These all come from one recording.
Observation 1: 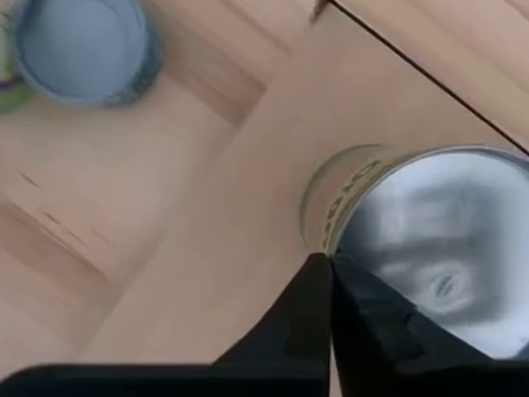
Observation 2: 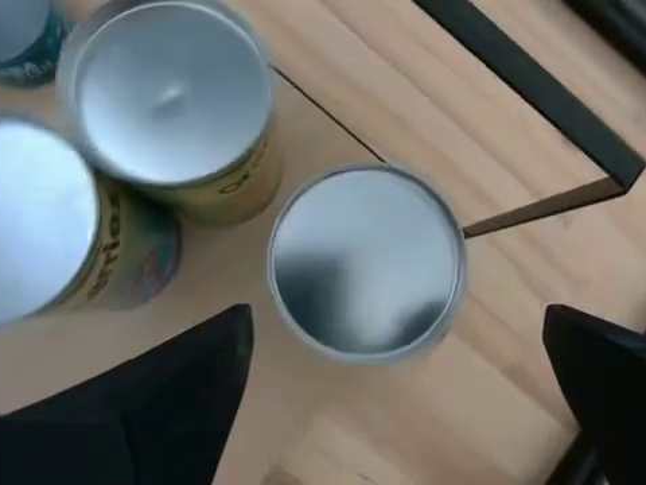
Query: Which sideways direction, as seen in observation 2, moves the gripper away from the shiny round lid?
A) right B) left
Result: A
